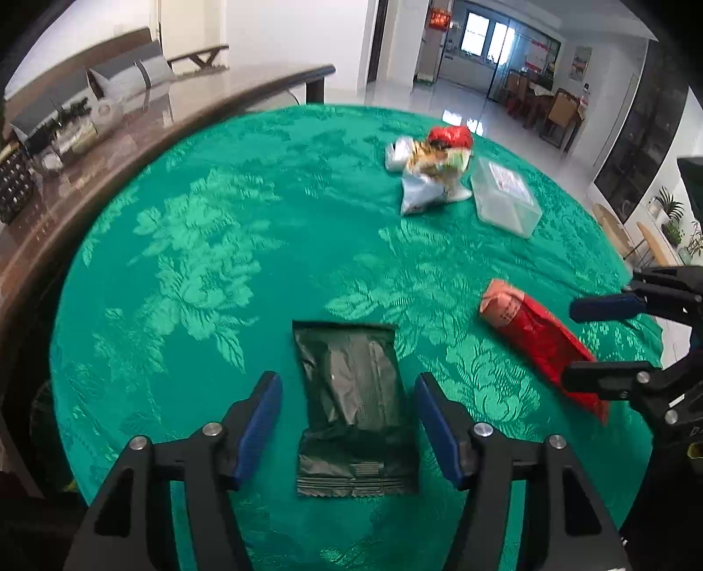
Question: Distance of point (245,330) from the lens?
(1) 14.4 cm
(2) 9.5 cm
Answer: 1

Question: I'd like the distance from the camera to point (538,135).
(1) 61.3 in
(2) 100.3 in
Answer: 2

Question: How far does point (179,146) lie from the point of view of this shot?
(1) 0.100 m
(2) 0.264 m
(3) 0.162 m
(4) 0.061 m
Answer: 2

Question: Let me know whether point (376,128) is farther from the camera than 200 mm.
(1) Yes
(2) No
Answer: 1

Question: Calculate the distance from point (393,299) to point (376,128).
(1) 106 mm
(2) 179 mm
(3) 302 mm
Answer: 3

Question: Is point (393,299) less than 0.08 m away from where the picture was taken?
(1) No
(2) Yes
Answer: 1

